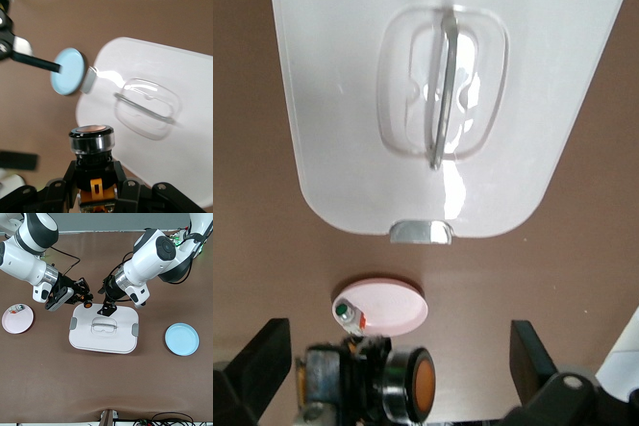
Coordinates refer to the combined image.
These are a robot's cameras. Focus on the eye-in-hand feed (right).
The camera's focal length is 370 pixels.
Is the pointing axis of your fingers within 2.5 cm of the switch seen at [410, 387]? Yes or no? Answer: no
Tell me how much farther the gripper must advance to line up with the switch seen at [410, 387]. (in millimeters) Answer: The switch seen at [410, 387] is 32 mm ahead.
